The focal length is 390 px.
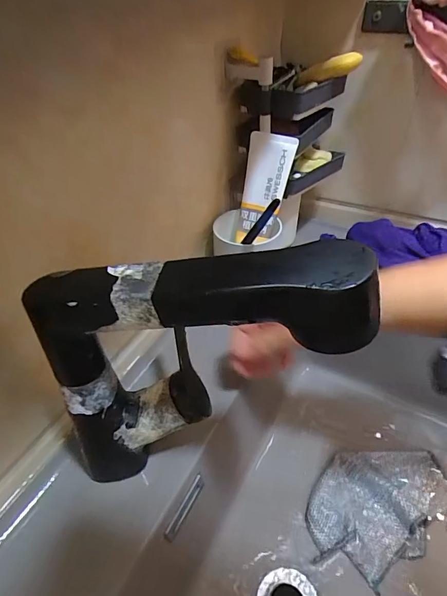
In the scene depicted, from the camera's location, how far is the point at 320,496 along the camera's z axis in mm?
437

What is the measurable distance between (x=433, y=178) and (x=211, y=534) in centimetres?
52.2

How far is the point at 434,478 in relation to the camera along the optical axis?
44.7cm

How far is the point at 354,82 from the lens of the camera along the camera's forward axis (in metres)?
0.492

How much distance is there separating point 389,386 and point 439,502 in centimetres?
14.3

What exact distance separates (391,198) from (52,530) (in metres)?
0.568

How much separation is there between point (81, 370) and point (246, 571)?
11.54 inches

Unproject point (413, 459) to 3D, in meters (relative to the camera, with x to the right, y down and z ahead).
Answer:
(0.227, 0.193, 0.464)

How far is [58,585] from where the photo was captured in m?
0.288

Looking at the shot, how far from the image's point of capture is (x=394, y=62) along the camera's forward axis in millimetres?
468

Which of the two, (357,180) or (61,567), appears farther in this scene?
(357,180)

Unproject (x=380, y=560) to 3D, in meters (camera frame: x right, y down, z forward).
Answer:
(0.159, 0.265, 0.393)

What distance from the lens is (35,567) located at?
29.1 centimetres

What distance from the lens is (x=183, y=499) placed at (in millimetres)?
332

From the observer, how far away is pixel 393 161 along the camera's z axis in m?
0.542

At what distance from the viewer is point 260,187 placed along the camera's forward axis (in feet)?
1.481

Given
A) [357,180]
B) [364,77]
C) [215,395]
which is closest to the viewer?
[215,395]

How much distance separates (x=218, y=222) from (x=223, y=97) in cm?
13.8

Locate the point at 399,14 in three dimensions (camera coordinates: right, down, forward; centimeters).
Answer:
(19.9, -31.9, 43.8)

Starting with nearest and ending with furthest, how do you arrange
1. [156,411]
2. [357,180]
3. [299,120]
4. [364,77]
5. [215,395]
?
[156,411] → [215,395] → [299,120] → [364,77] → [357,180]

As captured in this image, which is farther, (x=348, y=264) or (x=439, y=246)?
(x=439, y=246)

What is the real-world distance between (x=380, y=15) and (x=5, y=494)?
0.598 meters

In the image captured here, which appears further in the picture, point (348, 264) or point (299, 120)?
point (299, 120)
